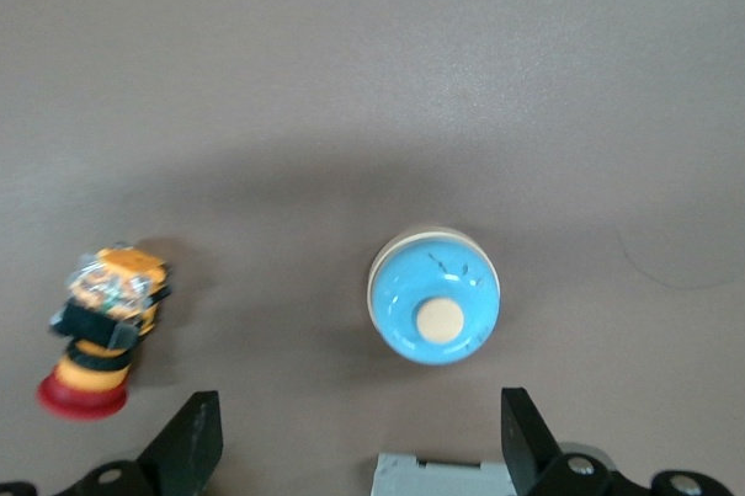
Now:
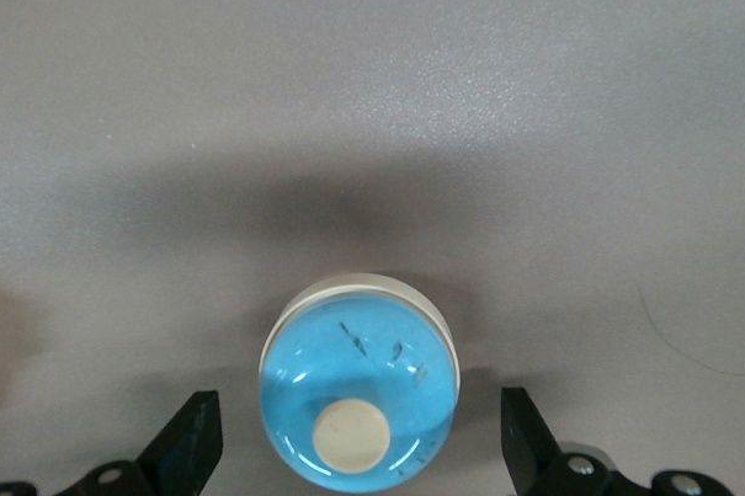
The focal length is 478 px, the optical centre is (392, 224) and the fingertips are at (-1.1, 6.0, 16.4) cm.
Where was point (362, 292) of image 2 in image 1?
[437, 236]
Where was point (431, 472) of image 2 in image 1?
[483, 352]
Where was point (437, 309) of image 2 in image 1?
[481, 247]
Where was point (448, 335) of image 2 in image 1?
[490, 262]
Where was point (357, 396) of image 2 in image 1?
[444, 295]
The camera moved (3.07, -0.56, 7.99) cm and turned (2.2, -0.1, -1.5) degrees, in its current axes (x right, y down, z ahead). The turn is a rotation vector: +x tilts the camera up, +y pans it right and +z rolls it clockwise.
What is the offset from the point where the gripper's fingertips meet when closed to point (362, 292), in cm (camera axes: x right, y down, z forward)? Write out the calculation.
Same point in image 1: (437, 236)
Lens distortion: small
With the camera's turn undone = (437, 236) rotated by (-2.2, 0.1, 1.5) degrees = (437, 256)
Parallax in x = 437 − 362 = 75 px
Pixels from centre = 437 − 392 = 45 px
Depth = (focal length × move right − pixels from centre × move ahead) ÷ parallax = (478 × 3.07 − 45 × 7.99) ÷ 75 = (1467.46 − 359.55) ÷ 75 = 1107.91 ÷ 75 = 14.8 cm
Right of the camera = (x − centre x) × depth ÷ focal length = (362 − 392) × 14.8 ÷ 478 = -0.9 cm
Down from the camera = (y − centre y) × depth ÷ focal length = (292 − 224) × 14.8 ÷ 478 = 2.1 cm
From the fingertips = (right, down, depth) − fingertips = (-0.9, 2.1, 14.8) − (-1.1, 6.0, 16.4) = (0.2, -3.9, -1.6) cm
Would the fingertips close on that exact spot? no
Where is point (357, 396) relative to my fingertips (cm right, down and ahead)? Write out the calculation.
Same point in image 1: (444, 295)
Lens distortion: small
With the camera's turn undone = (444, 295) rotated by (-2.2, 0.1, 1.5) degrees = (443, 315)
Parallax in x = 443 − 357 = 86 px
Pixels from centre = 443 − 392 = 51 px
Depth = (focal length × move right − pixels from centre × move ahead) ÷ parallax = (478 × 3.07 − 51 × 7.99) ÷ 86 = (1467.46 − 407.49) ÷ 86 = 1059.97 ÷ 86 = 12.3 cm
Right of the camera = (x − centre x) × depth ÷ focal length = (357 − 392) × 12.3 ÷ 478 = -0.9 cm
Down from the camera = (y − centre y) × depth ÷ focal length = (396 − 224) × 12.3 ÷ 478 = 4.4 cm
From the fingertips = (right, down, depth) − fingertips = (-0.9, 4.4, 12.3) − (-1.1, 6.0, 16.4) = (0.2, -1.6, -4.1) cm
Would the fingertips close on that exact spot? no
